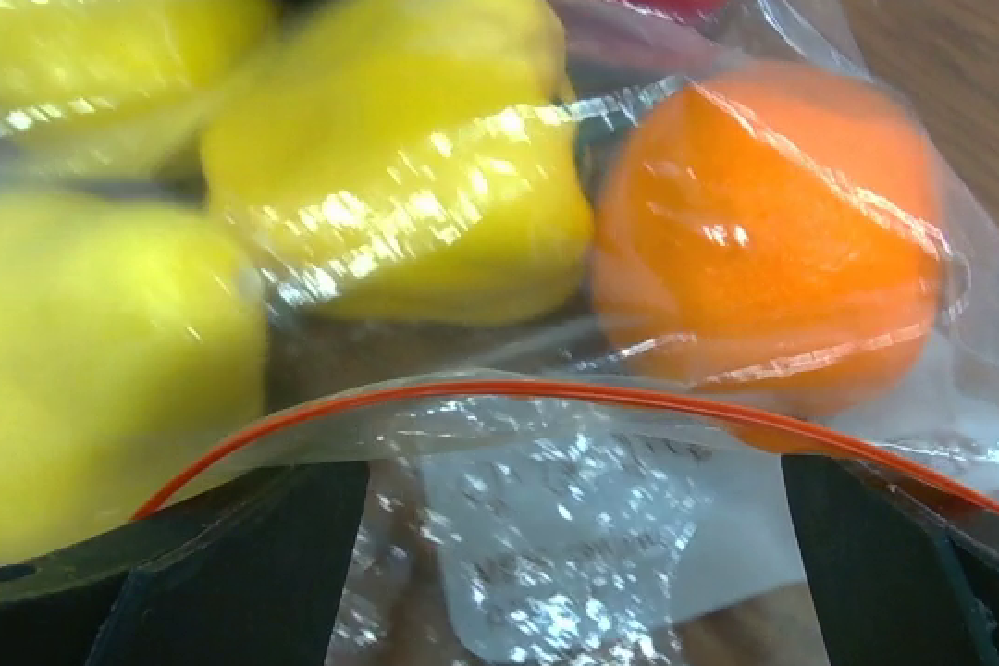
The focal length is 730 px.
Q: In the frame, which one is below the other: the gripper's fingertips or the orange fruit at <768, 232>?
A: the gripper's fingertips
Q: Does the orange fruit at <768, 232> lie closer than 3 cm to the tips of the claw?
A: nope
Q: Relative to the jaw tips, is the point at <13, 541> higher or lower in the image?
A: lower
